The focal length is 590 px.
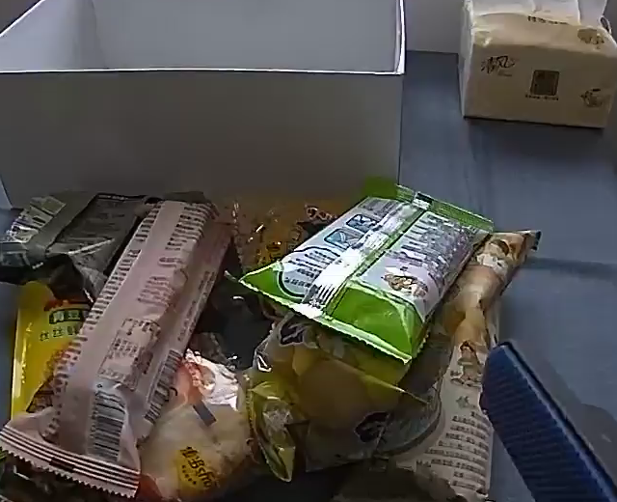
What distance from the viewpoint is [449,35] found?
1.865 feet

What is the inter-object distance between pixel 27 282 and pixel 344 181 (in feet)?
0.665

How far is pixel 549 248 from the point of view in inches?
14.82

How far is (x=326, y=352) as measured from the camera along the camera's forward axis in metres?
0.221

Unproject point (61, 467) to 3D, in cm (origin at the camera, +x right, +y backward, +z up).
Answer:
(-10.3, -23.0, -9.7)

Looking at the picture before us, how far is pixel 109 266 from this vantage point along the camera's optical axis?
32.4 cm

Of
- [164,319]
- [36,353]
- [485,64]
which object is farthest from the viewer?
[485,64]

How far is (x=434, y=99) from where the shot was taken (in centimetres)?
51.0

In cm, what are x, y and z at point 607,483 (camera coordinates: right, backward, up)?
(4.4, -7.4, -3.4)

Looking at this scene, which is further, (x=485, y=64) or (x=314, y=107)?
(x=485, y=64)

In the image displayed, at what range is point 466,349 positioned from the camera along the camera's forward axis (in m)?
0.265

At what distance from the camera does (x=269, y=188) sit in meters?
0.369

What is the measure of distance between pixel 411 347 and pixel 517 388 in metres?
0.119

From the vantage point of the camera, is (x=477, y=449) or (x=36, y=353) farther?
(x=36, y=353)

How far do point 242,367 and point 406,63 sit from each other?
15.19 inches

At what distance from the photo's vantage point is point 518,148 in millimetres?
457

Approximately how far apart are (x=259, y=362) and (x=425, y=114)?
30.5 cm

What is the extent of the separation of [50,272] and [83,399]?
4.62 inches

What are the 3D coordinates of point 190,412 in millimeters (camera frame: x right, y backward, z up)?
(-52, -262, -75)

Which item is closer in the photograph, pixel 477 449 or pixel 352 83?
pixel 477 449

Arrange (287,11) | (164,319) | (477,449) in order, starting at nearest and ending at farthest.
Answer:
(477,449) → (164,319) → (287,11)

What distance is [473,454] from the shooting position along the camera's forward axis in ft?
0.777

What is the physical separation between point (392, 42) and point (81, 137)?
0.278 meters
